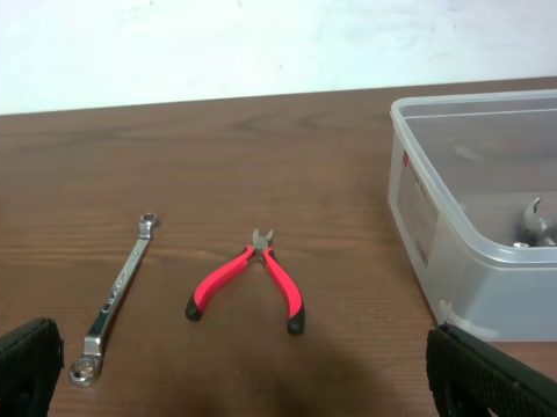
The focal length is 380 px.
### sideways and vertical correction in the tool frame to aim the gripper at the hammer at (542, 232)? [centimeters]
Right by 24.7 centimeters, then down by 8.1 centimeters.

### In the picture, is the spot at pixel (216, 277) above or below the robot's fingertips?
Above.

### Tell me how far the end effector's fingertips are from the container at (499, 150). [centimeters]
About 35.4 centimeters.

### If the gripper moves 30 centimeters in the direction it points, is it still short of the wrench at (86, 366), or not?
No.

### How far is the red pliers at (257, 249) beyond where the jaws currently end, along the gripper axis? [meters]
About 0.209 meters.

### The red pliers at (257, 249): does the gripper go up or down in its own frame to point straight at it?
Down.

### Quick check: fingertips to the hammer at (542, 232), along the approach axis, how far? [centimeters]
About 19.9 centimeters.

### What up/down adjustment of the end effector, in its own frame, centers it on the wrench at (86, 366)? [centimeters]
Down by 13.7 centimeters.

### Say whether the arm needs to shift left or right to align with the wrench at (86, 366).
Left.

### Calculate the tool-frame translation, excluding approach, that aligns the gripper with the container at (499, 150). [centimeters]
Right by 23.5 centimeters, then down by 3.0 centimeters.

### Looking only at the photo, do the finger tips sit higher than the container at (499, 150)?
No.

